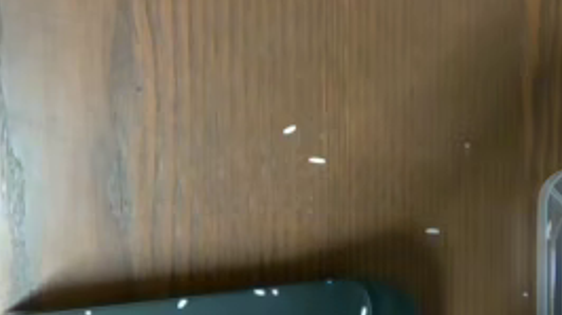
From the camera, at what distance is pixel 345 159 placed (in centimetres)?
32.0

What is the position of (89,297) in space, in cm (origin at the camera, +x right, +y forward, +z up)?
(-8.0, 30.4, -5.9)

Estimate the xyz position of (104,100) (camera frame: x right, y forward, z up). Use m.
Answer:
(-0.074, 0.302, 0.025)

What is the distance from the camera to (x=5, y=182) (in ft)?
0.975

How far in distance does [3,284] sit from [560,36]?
0.284 metres

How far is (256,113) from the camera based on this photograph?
0.312 metres

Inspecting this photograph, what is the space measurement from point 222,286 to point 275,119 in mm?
78

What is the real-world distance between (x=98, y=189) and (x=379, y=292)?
13.5cm

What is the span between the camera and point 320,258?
0.320 metres

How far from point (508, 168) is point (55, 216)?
21.1 centimetres

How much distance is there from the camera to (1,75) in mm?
295

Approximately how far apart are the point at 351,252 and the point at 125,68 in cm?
13.1

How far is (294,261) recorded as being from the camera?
318mm

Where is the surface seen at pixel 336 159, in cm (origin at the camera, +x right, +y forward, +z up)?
(2.7, 32.0, -0.1)

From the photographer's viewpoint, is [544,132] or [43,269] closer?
[43,269]

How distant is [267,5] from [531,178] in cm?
15.7

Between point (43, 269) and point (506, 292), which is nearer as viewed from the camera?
point (43, 269)

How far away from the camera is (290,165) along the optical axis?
316 millimetres

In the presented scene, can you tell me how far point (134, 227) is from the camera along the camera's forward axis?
30.6 cm

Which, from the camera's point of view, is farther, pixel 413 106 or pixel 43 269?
pixel 413 106

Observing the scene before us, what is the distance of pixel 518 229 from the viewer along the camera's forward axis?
13.24 inches
